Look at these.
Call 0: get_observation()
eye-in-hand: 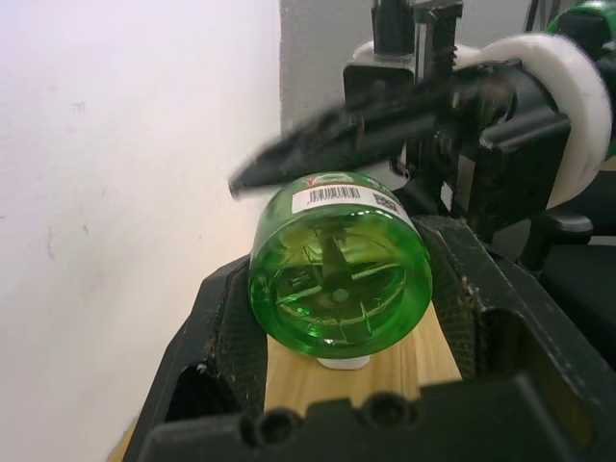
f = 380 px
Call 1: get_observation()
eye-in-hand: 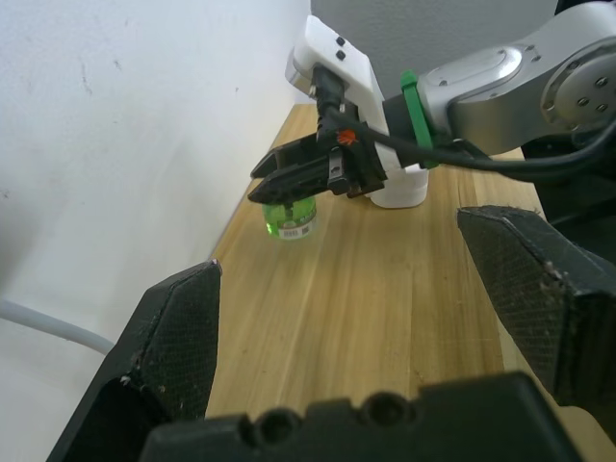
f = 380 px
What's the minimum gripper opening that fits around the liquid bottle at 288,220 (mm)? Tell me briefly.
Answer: roughly 43 mm
